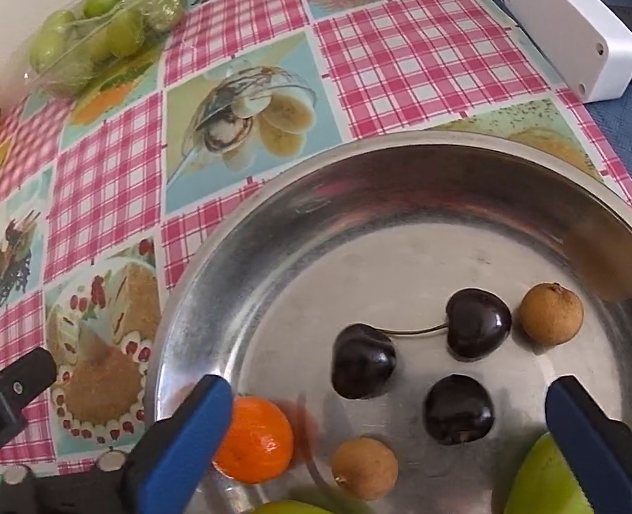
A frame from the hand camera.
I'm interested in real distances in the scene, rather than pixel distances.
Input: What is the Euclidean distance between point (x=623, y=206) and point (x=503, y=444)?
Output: About 11.1 centimeters apart.
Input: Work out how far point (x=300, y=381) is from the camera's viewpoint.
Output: Estimated at 17.0 centimeters.
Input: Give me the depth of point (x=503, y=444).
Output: Somewhere near 13.6 centimeters.
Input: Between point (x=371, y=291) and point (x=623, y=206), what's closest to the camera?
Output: Point (x=623, y=206) is closest.
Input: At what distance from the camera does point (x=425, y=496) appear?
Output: It's 13.8 centimeters away.
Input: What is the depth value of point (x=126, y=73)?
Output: Point (x=126, y=73) sits about 31.0 centimeters away.
